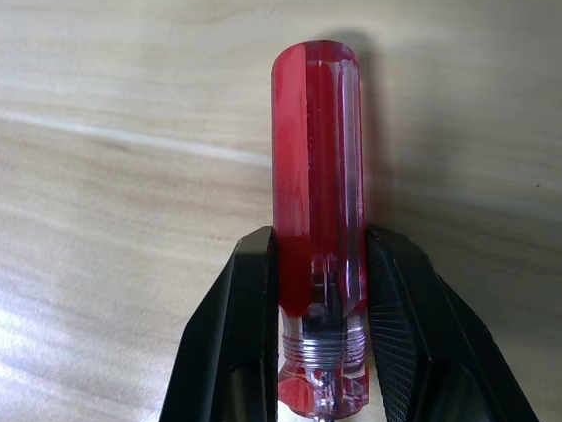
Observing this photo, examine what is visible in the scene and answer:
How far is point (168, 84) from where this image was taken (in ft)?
0.40

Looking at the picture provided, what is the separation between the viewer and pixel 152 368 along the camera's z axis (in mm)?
115

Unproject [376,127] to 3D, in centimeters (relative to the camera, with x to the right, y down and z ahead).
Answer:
(2.6, -2.2, 10.5)

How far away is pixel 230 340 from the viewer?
0.06 metres

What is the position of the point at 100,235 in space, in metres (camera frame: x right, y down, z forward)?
(-0.056, 0.008, 0.122)

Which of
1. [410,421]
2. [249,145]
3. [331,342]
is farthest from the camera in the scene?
[249,145]

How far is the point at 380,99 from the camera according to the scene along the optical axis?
0.347 feet

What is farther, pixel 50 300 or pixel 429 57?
pixel 50 300

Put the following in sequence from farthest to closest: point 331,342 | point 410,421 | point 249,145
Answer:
point 249,145, point 331,342, point 410,421

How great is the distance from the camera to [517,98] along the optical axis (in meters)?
0.10

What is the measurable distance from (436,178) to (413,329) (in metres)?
0.05

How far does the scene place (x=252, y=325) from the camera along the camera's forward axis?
6.5cm

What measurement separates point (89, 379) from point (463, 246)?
0.11 m

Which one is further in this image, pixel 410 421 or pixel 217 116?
pixel 217 116

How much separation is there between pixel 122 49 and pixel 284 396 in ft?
0.38

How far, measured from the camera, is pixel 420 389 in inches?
2.48

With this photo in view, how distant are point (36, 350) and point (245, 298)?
93 millimetres

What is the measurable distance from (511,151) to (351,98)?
44mm

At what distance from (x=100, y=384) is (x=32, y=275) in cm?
4.2

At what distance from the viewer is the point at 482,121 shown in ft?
0.33

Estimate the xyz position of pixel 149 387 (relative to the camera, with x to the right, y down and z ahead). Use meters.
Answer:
(-0.038, 0.052, 0.115)

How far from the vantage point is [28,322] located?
4.95 inches

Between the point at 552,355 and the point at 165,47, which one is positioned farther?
the point at 165,47
